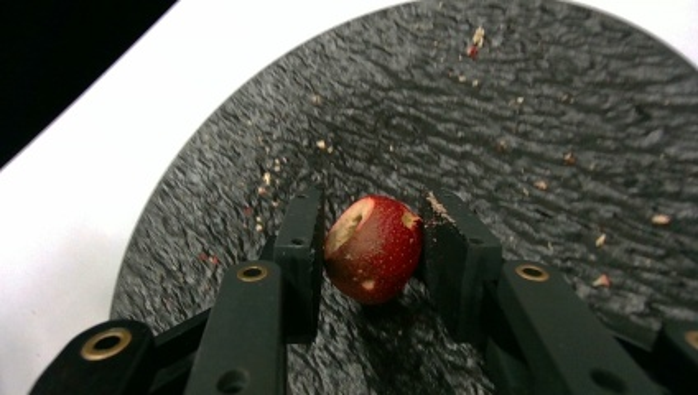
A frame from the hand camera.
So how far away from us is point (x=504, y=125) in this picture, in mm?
121
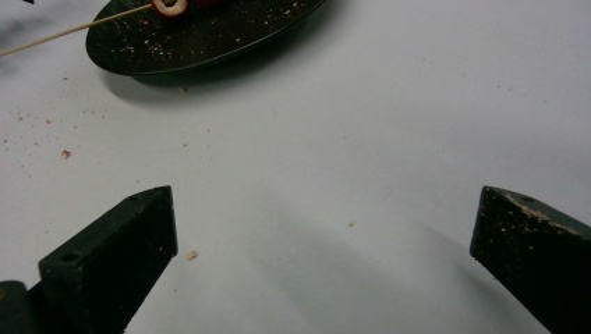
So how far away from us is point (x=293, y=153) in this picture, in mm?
152
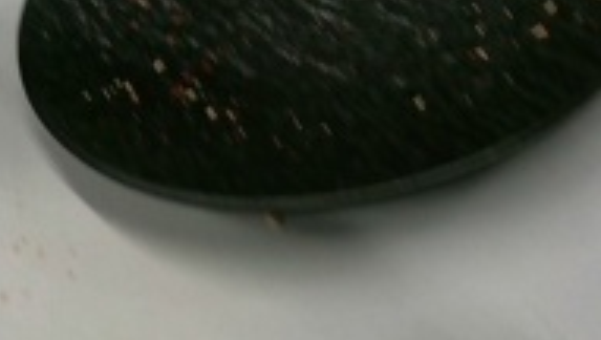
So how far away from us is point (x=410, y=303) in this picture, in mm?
169
